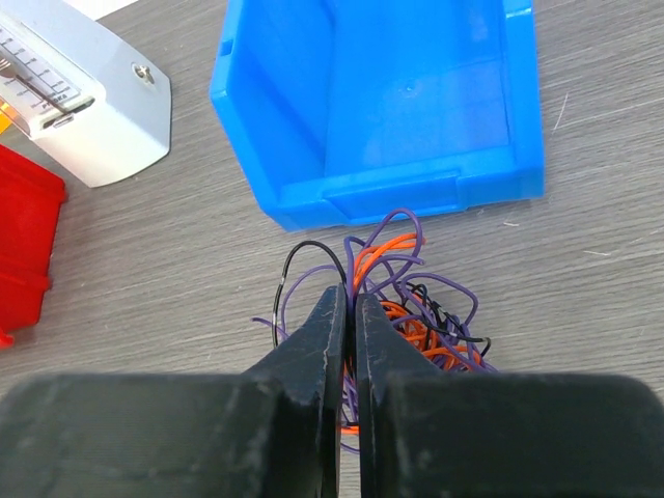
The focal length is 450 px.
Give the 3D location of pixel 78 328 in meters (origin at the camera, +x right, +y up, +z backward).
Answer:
(-0.199, -0.063, -0.364)

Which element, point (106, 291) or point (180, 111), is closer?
point (106, 291)

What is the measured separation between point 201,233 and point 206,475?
1.090 feet

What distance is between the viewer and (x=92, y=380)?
0.117 feet

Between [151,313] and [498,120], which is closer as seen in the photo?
[498,120]

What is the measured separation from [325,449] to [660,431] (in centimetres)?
4.1

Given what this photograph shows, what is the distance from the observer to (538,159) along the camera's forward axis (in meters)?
0.200

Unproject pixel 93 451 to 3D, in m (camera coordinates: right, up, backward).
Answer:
(-0.017, -0.014, -0.032)

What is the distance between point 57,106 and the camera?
363 millimetres

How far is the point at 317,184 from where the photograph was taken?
249mm

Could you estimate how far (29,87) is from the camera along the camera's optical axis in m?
0.348

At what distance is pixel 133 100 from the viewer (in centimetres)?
38.3

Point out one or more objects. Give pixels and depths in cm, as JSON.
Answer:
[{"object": "blue bin", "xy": [384, 104], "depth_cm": 32.1}]

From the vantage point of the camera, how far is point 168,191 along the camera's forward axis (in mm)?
384

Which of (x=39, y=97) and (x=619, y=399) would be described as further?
(x=39, y=97)

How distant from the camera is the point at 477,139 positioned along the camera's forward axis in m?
0.279

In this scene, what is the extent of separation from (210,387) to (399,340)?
0.228 feet

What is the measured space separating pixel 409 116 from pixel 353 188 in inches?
3.91
